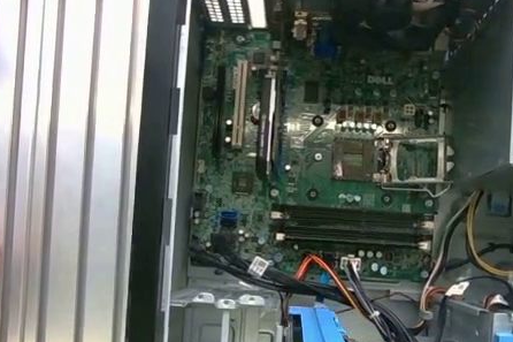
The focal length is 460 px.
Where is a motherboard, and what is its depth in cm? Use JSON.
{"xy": [322, 153], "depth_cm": 46.3}
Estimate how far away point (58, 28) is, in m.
0.483
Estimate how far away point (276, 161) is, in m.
0.428
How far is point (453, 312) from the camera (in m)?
0.381
